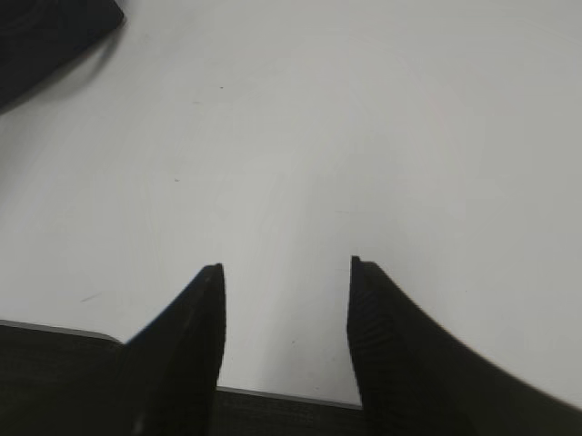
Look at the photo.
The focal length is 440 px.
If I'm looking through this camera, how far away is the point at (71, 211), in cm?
about 39.6 cm
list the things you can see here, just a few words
pale surface, two dark gripper fingers, part of a dark object
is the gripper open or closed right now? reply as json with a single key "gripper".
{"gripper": "open"}
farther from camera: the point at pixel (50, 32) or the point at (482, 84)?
the point at (482, 84)
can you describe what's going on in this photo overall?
the camera is looking at a mostly bare, pale surface with a few small marks on it. two dark gripper fingers poke in from the bottom, and part of a dark object shows in the top left corner. there's a dark area past the surface's edge along the bottom.
